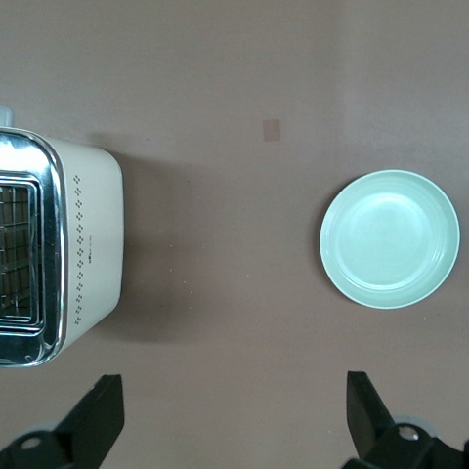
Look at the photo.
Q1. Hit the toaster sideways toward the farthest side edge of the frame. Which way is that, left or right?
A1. right

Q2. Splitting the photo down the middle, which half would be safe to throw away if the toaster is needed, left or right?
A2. right

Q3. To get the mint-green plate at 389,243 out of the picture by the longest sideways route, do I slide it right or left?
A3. left

